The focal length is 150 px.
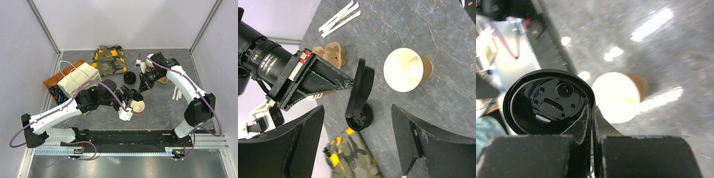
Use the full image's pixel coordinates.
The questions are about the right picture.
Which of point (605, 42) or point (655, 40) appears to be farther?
point (605, 42)

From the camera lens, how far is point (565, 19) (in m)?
0.399

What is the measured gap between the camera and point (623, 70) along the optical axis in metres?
0.328

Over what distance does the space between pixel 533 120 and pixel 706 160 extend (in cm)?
30.9

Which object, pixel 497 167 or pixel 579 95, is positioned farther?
pixel 579 95

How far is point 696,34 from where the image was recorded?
238 millimetres

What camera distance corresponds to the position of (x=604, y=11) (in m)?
0.327

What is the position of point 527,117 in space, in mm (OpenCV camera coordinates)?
(-73, 31, 158)

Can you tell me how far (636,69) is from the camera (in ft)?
1.014

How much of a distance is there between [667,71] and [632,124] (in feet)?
0.471

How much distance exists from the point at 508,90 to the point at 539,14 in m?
0.406

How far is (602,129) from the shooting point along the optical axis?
0.286 feet

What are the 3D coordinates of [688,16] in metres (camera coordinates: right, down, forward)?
(0.156, -0.122, 0.240)

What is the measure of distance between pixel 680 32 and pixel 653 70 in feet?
0.265

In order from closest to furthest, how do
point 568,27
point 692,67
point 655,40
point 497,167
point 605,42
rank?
1. point 497,167
2. point 692,67
3. point 655,40
4. point 605,42
5. point 568,27

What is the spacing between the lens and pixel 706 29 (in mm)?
230

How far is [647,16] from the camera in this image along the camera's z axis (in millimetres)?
275
